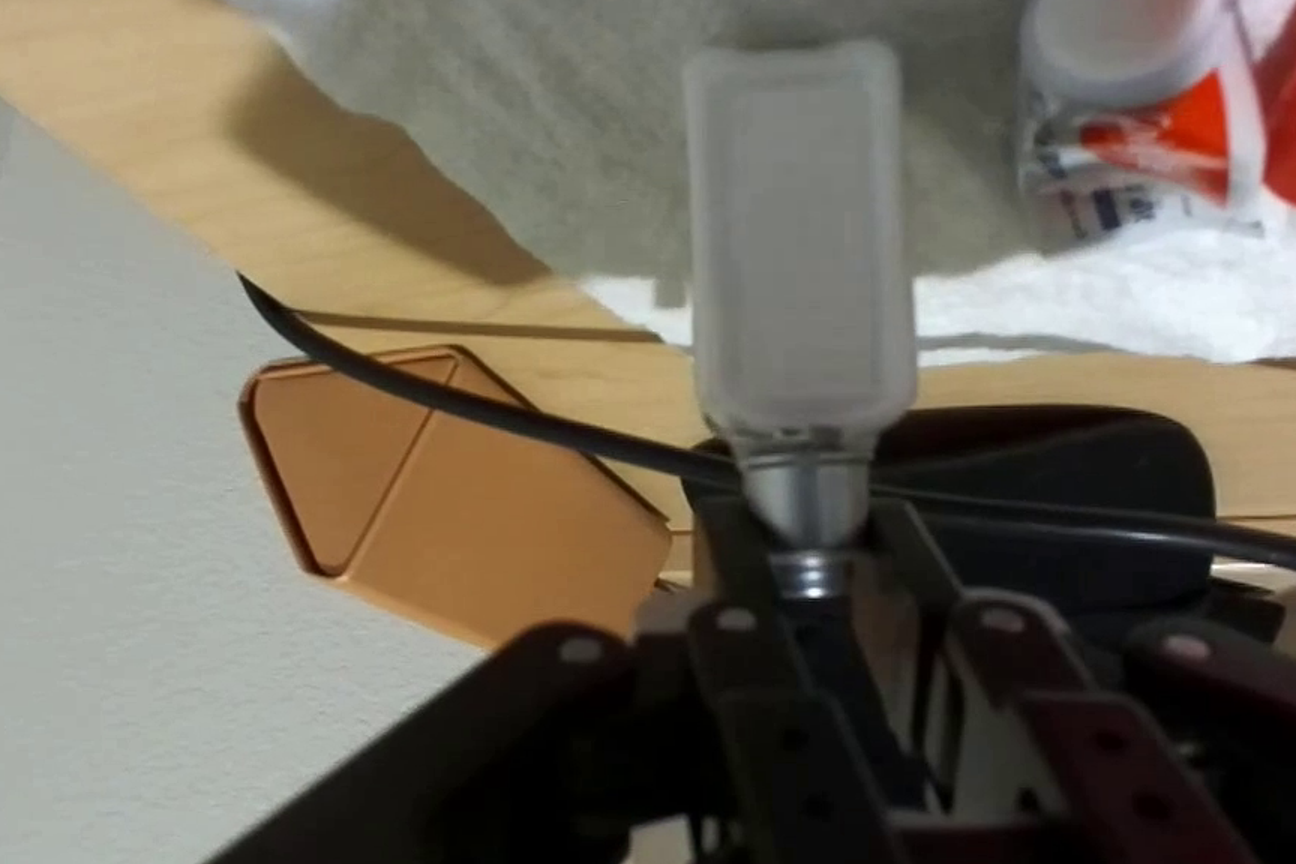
ok so the orange label and the white cloth, which one is further away from the camera in this shot The white cloth
So how far away from us is the small white bottle in this picture, in cm? Approx. 15.9 centimetres
Please tell me how long the small white bottle is. Give it in cm. Approx. 7.9 centimetres
To pick up the small white bottle, how wide is it across, in cm? Approx. 3.2 centimetres
